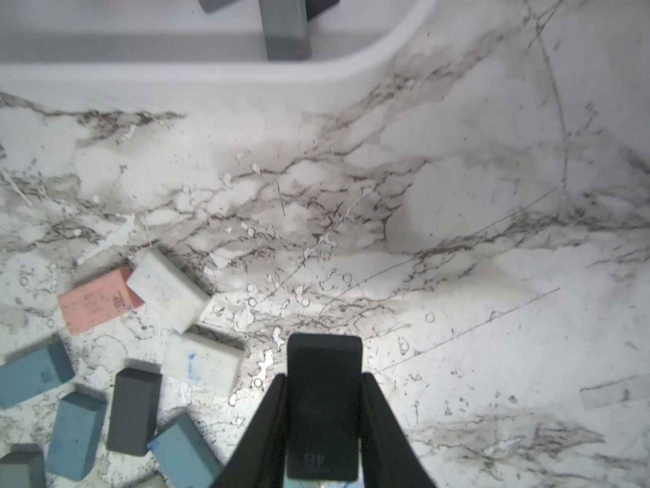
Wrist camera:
Question: By what amount is the spot at pixel <33, 297> deeper than the black eraser at pixel <324, 359>, in cm? Round it.
Answer: 9 centimeters

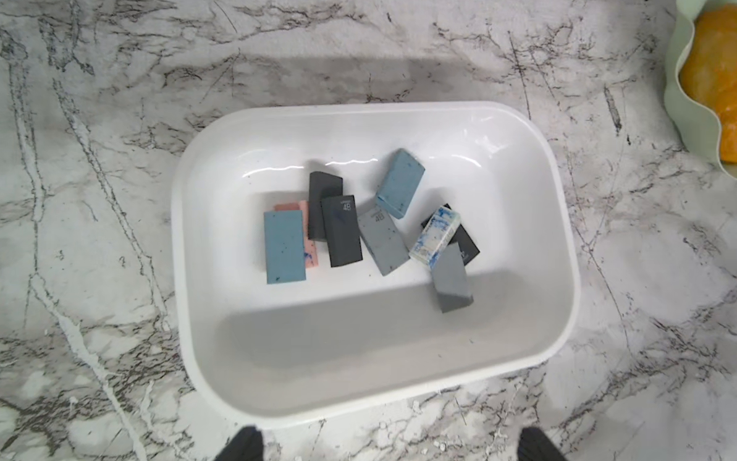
Question: By what amount is the spot at pixel <655, 297> deeper than the spot at pixel <207, 173>, in cm? Round it.
Answer: 11 centimeters

